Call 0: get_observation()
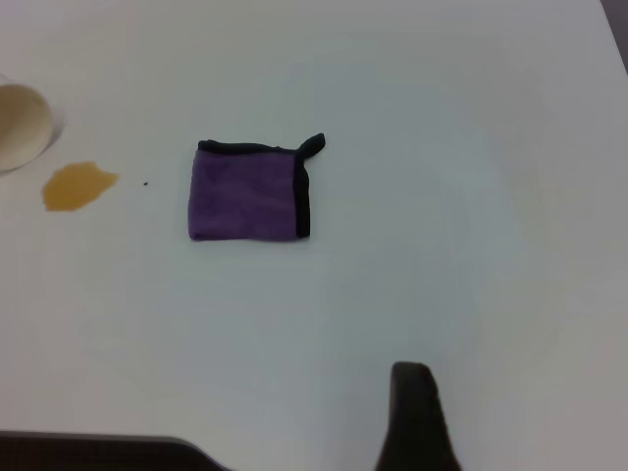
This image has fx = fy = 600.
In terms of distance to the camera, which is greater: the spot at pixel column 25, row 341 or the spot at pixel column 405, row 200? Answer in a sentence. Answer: The spot at pixel column 405, row 200 is the more distant one.
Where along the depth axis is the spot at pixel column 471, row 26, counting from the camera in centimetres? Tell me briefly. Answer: Around 71.5 centimetres.
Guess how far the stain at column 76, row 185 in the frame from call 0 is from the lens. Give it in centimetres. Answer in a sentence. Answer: Its depth is about 58.9 centimetres.
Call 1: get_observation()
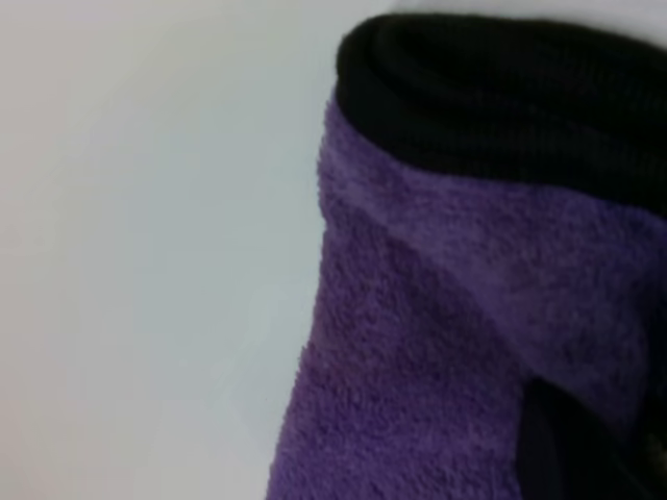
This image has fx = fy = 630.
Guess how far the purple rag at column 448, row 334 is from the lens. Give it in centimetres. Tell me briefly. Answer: Looks like 11.6 centimetres.
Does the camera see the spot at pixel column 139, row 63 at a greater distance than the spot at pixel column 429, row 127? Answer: yes
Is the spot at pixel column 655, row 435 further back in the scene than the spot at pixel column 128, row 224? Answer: no
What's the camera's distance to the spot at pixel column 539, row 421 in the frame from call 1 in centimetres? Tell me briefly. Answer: Approximately 10.4 centimetres.
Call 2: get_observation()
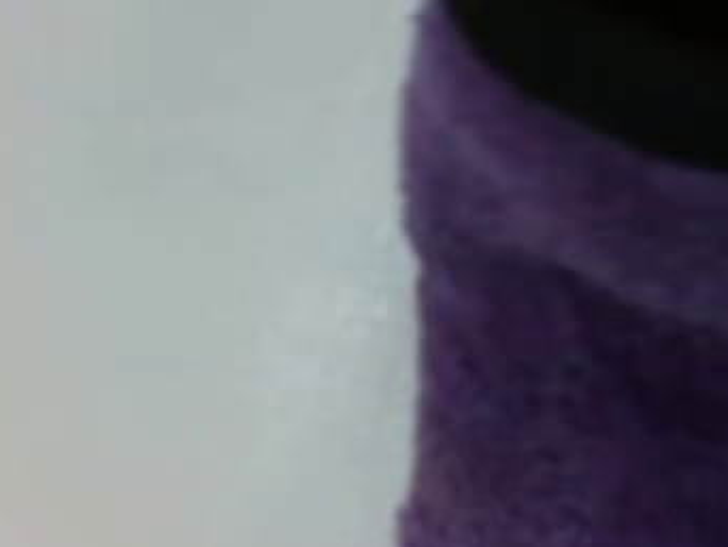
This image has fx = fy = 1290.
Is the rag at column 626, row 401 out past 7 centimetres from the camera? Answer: yes
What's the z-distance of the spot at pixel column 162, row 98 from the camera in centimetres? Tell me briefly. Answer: 11.8 centimetres, roughly.
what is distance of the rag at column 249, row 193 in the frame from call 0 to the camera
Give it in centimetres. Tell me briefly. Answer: Depth: 57.0 centimetres.
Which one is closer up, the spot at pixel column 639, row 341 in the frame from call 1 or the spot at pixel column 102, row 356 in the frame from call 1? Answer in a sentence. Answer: The spot at pixel column 639, row 341 in the frame from call 1 is nearer.
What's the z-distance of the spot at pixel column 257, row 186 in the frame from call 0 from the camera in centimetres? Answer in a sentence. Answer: The depth is 57.4 centimetres.
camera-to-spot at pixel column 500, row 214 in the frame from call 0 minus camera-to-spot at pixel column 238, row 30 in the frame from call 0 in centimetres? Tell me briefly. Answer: Roughly -14.2 centimetres.
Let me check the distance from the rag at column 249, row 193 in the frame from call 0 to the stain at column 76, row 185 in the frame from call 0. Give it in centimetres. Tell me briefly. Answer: roughly 17.3 centimetres
